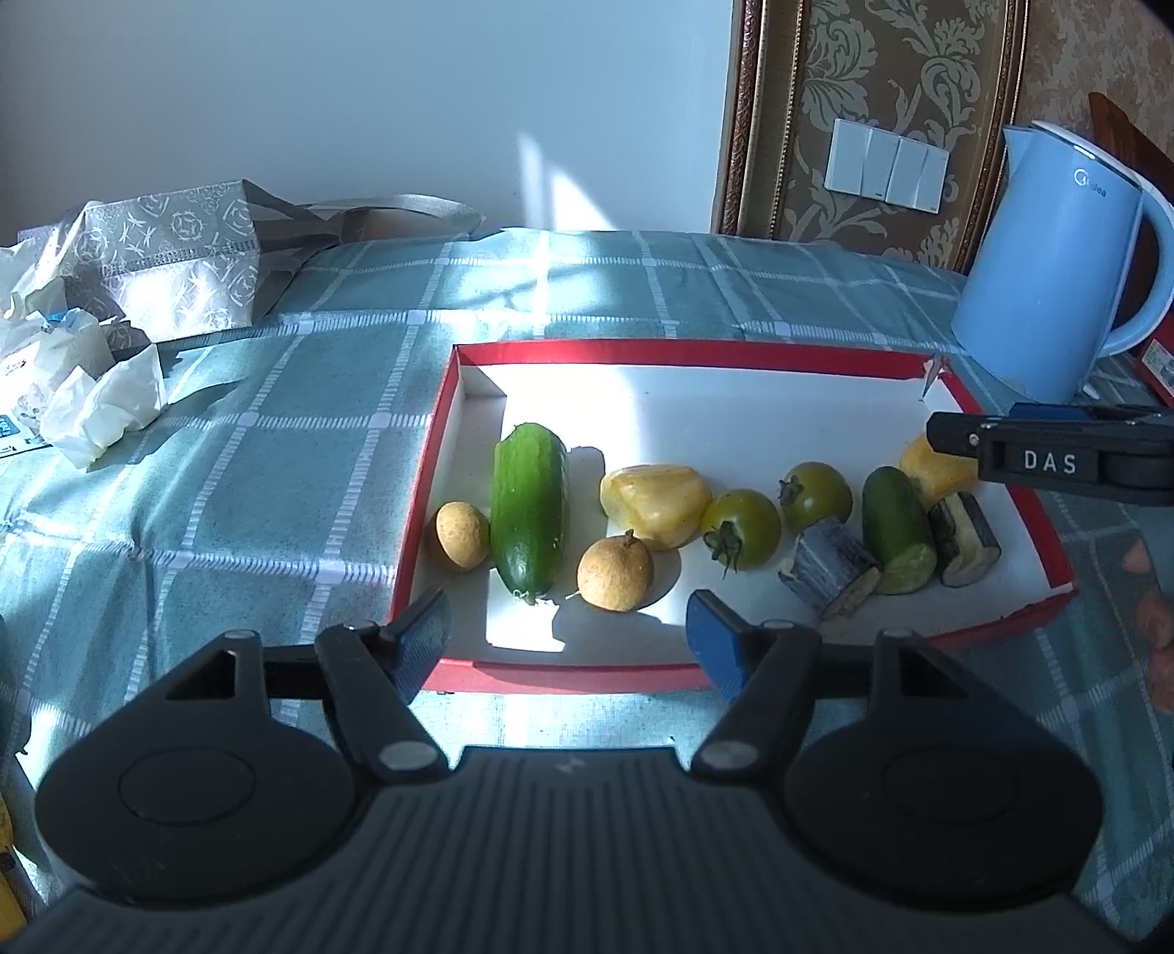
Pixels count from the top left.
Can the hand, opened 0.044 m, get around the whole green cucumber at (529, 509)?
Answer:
yes
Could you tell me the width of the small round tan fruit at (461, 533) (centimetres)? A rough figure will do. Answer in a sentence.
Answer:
The real-world width of the small round tan fruit at (461, 533) is close to 2 cm.
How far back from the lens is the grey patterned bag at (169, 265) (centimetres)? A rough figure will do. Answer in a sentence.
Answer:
From the viewpoint of this photo, the grey patterned bag at (169, 265) is 33 cm away.
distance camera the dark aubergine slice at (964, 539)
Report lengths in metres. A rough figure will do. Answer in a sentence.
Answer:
Looking through the camera, the dark aubergine slice at (964, 539) is about 0.20 m away.
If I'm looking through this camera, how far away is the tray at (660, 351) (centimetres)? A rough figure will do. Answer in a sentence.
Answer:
From the viewpoint of this photo, the tray at (660, 351) is 30 cm away.
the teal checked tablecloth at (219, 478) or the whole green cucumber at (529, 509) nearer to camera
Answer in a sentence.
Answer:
Comparing the teal checked tablecloth at (219, 478) and the whole green cucumber at (529, 509), the smaller distance from the camera belongs to the whole green cucumber.
